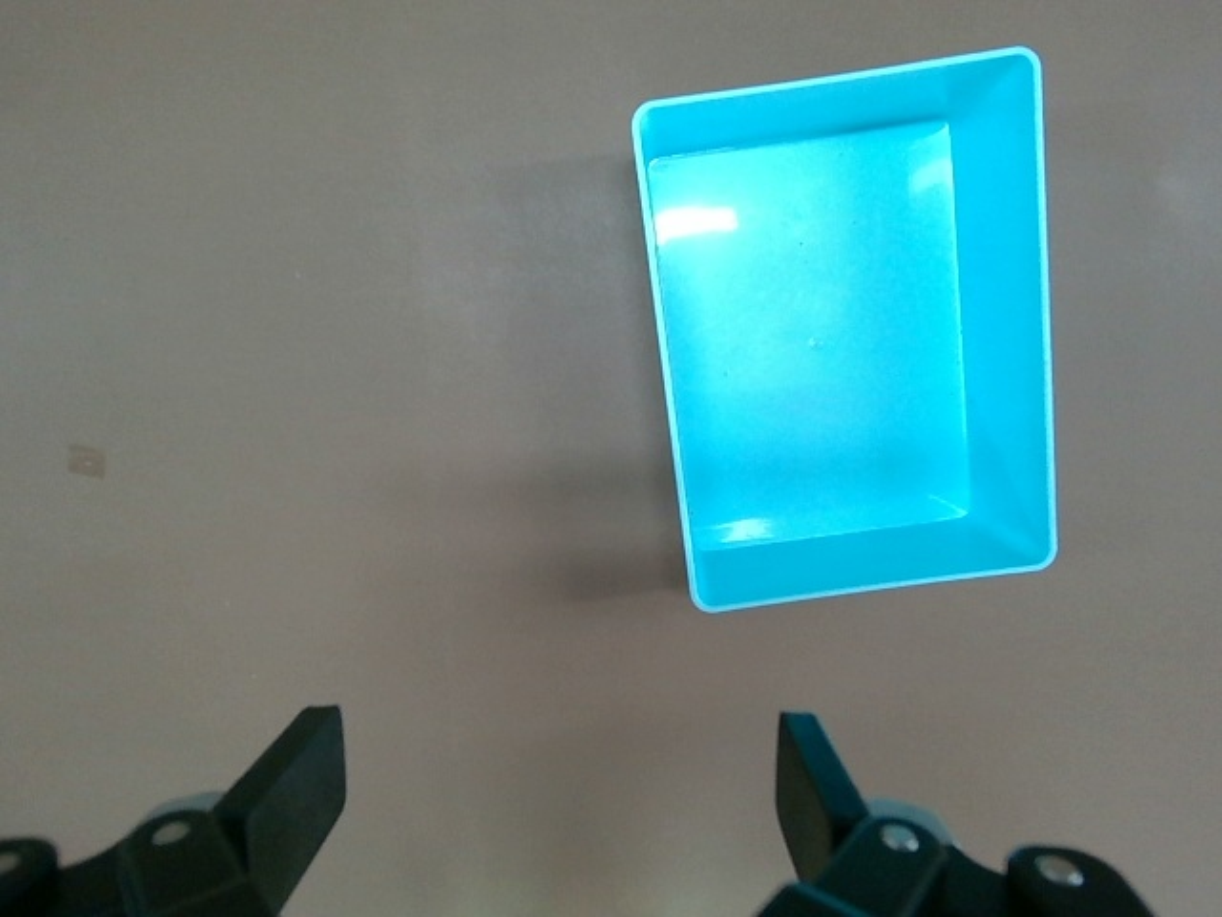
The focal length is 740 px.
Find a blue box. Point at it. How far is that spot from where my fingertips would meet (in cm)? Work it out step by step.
Where the fingertips would meet: at (566, 730), depth ~ 16.4 cm
Blue box: at (846, 237), depth ~ 54.0 cm
Forward = object depth - fingertip depth = 54.0 - 16.4 = 37.6 cm
Right of the fingertips ~ 18.0 cm
Down from the fingertips ~ -22.4 cm
Distance = sqrt(forward**2 + right**2 + down**2) = sqrt(37.6**2 + 18.0**2 + (-22.4)**2) = 47.3 cm
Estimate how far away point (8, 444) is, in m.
0.570
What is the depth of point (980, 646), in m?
0.591
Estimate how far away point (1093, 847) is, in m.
0.619
